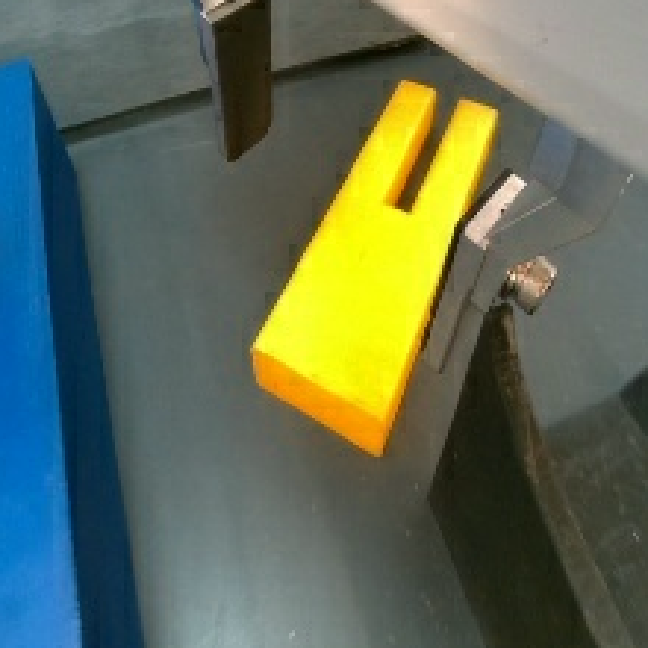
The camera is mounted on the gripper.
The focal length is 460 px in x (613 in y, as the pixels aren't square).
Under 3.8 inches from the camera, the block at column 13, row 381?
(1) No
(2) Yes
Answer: 1
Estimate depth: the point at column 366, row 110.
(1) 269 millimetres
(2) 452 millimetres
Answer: 1
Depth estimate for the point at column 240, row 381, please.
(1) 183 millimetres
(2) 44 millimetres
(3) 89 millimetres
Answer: 1
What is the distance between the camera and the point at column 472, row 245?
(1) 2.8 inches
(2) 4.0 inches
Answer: 2
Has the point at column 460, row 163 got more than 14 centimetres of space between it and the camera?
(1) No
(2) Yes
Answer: 2
